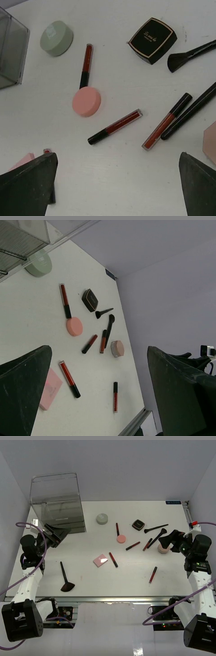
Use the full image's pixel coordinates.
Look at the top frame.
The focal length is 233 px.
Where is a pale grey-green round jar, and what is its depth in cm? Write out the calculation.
Location: (56, 38)
Edge pixels: (45, 51), (67, 25)
Apparent size = sqrt((67 - 45)^2 + (51 - 25)^2) = 34 px
Real size ≈ 7.5 cm
Depth = focal length * real size / apparent size = 233 * 7.5 / 34 = 51.4 cm
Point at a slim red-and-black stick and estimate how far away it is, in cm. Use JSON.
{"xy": [85, 64], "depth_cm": 46.0}
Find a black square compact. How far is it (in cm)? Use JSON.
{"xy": [152, 40], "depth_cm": 38.7}
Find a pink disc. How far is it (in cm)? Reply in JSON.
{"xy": [86, 101], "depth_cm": 42.1}
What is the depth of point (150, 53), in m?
0.382
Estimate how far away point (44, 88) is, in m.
0.515
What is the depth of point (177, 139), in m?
0.335
